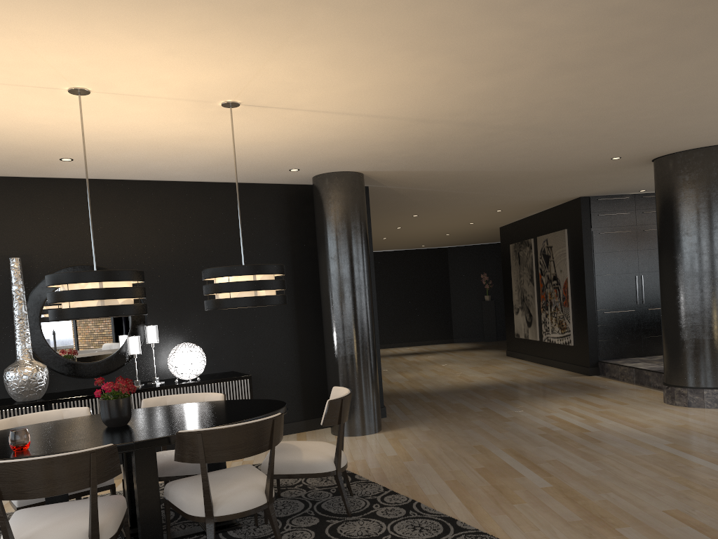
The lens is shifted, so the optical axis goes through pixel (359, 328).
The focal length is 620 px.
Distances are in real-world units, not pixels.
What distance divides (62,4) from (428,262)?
15.3 m

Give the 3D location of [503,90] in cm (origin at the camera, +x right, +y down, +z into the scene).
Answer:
(97, -159, 413)

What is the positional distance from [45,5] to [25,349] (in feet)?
11.1

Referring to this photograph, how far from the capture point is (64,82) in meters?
3.45

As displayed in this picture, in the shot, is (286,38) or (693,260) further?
(693,260)

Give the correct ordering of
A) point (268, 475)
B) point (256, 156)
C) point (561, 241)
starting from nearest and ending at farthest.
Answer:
point (268, 475)
point (256, 156)
point (561, 241)

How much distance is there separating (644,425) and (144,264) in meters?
5.13

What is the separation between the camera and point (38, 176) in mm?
5611

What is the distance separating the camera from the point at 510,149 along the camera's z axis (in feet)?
19.4

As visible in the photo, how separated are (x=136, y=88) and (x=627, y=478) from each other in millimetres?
4142

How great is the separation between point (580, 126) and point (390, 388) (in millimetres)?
5383

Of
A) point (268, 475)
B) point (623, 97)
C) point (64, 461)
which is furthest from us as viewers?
point (623, 97)

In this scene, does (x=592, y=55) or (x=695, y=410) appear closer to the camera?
(x=592, y=55)

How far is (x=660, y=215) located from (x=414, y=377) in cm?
511

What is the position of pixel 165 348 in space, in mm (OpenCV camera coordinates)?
(-1926, 195, 6172)

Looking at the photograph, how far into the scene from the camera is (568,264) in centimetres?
994

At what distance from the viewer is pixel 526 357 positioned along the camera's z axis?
475 inches

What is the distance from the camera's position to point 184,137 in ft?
15.5

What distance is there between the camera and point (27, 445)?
3158mm

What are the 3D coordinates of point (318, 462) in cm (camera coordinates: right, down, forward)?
(-26, 86, 398)

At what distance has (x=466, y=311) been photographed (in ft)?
57.6

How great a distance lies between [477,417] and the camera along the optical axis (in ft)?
22.9

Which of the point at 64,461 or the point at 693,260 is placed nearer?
the point at 64,461
